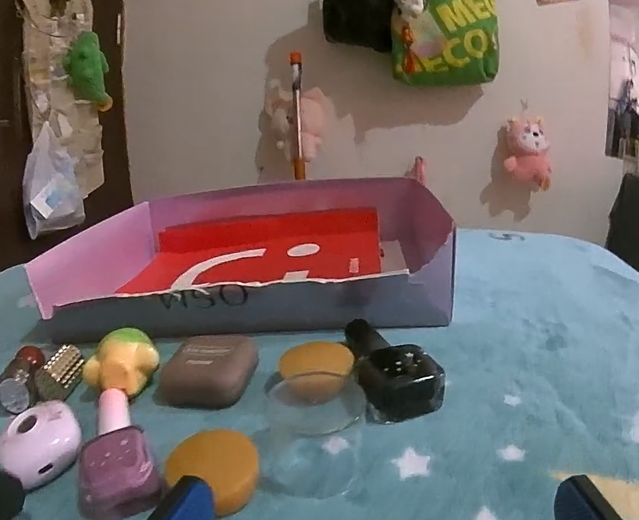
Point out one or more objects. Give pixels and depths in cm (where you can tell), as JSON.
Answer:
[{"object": "shallow pink box", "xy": [436, 209]}, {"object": "pink nail polish", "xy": [115, 466], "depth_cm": 13.4}, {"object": "clear dish", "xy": [314, 415]}, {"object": "black bottle", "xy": [398, 375], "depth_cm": 17.4}]

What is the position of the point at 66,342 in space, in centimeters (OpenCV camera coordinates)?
(-20.4, 5.1, 28.2)

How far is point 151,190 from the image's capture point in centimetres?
150.2

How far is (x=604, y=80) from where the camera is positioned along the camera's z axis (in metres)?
1.137

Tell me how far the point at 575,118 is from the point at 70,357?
1.539 metres

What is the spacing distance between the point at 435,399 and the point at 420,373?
1.5cm

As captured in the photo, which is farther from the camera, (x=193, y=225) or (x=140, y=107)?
(x=140, y=107)

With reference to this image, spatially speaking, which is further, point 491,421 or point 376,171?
point 376,171

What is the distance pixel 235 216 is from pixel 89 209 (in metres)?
1.044

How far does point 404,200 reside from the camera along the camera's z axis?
0.443 metres

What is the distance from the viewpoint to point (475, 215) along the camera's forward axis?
1.375 metres

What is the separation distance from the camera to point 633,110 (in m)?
1.145

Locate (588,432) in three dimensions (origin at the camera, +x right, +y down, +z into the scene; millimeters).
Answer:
(121, 73, 145)

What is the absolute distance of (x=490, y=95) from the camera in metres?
1.239

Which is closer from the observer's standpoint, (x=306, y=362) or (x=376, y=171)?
(x=306, y=362)

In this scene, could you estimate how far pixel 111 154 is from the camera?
1.349m

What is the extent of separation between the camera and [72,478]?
0.150m

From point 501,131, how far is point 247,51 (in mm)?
896
